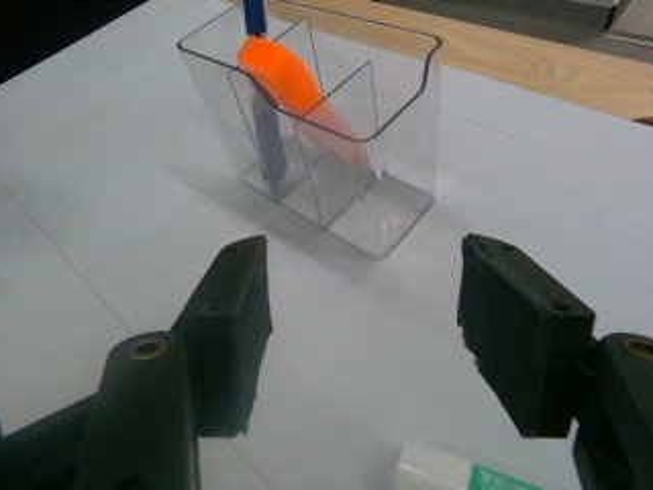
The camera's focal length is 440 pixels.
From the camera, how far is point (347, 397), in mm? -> 204
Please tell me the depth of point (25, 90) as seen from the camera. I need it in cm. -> 43.7
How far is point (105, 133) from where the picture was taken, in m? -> 0.369
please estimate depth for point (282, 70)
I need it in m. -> 0.194
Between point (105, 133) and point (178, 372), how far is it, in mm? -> 364
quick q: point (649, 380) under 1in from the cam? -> nope
